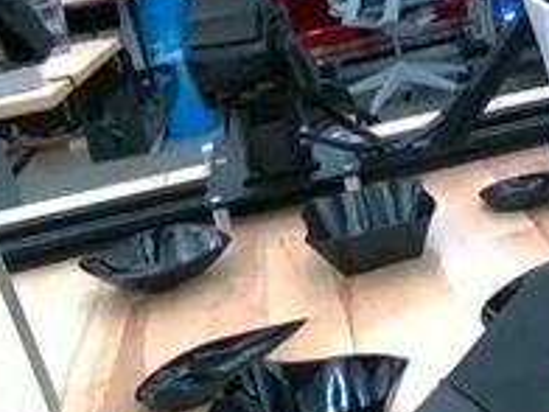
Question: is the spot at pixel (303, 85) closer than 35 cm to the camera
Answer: no

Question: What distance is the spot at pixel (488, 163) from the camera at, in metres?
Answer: 0.736 m

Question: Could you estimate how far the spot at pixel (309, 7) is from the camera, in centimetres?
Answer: 369.3 cm

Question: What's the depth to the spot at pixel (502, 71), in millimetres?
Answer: 740 mm

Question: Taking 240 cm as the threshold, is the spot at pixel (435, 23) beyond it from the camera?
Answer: yes

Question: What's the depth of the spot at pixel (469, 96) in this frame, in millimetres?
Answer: 749 mm

